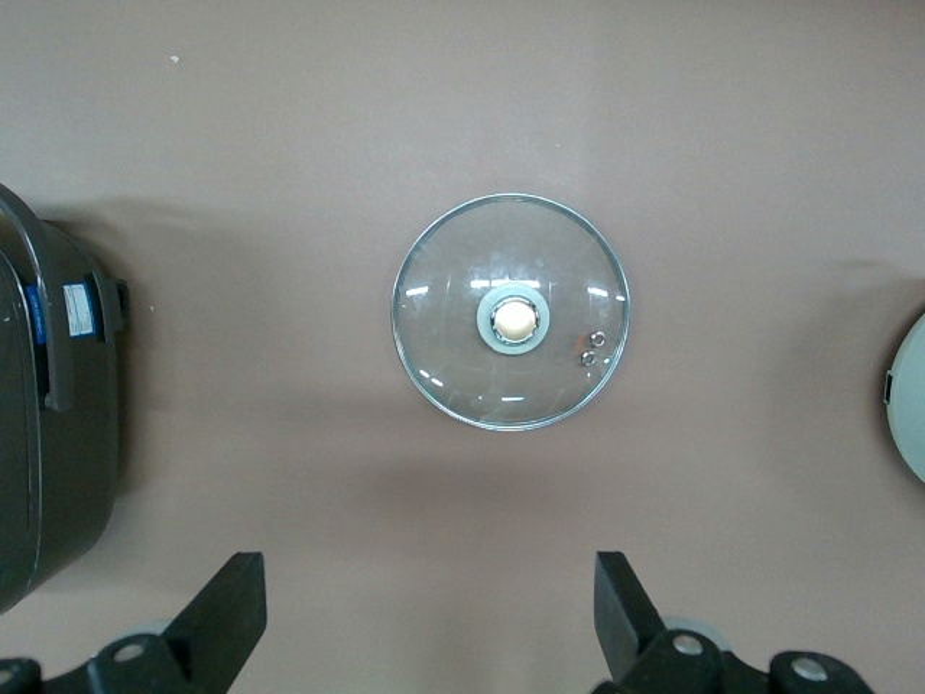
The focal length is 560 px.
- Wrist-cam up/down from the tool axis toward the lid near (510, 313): Up
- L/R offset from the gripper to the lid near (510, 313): 0.05 m right
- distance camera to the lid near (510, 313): 0.52 m
